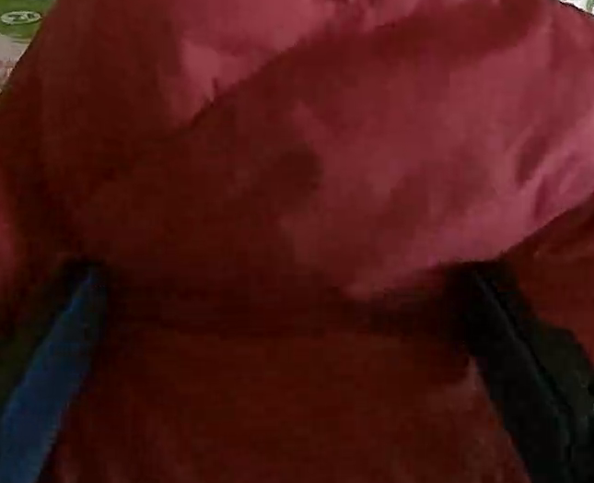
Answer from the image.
Please report the distance between the lens and point 496,342. Give it in inches. Number only. 3.9
Guess how far point 407,316 is from the lens. Give it in inches. Number only. 4.5
Who's closer to the camera, point 43,331 or point 416,336? point 43,331
Give me the range from the camera to point 66,349. Give it in inches. Number only. 3.7
Let me know the depth of point 521,194. Give it in inches. Number only. 4.4
